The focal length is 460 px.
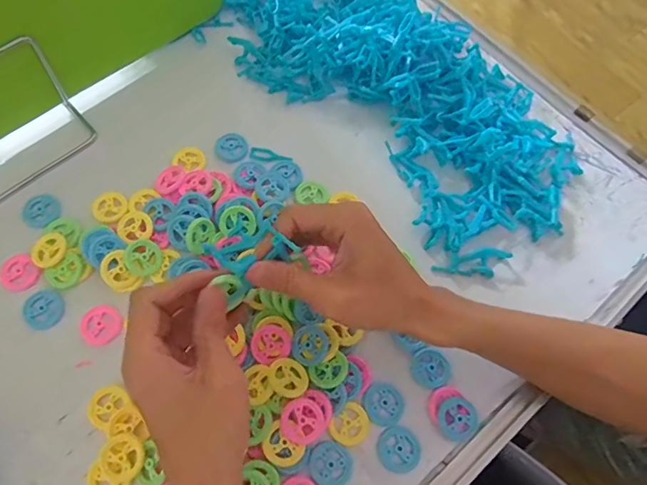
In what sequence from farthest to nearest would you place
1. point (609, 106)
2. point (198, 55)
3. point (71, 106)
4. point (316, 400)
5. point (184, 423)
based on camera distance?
point (609, 106) > point (198, 55) > point (71, 106) > point (316, 400) > point (184, 423)

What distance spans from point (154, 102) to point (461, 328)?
36.0 centimetres

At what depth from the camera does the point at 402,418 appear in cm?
34.6

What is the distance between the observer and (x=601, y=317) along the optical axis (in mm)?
403

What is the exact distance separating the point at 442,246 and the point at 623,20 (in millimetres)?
1276

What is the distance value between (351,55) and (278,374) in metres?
0.291

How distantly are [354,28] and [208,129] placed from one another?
179 mm

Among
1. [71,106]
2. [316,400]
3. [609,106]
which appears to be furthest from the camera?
[609,106]

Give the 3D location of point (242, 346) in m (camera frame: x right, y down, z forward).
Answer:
(-0.061, 0.078, 0.340)

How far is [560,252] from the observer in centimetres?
42.1

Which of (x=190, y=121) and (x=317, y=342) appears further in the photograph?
(x=190, y=121)

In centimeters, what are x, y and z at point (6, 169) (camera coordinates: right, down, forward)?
(-28.7, -6.6, 39.5)

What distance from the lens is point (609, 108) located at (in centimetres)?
122.1

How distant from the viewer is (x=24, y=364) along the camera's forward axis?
1.073 feet

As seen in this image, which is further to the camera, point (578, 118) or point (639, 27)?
point (639, 27)

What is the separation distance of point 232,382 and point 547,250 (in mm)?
304

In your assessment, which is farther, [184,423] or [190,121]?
[190,121]

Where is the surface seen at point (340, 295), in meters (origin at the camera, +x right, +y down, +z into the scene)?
(0.010, 0.031, 0.275)

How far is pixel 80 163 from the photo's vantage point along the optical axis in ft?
1.360

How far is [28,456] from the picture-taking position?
0.307 meters

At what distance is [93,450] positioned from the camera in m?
0.315

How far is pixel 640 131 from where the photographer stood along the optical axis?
1.146 metres

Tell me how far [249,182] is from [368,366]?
18.1 cm
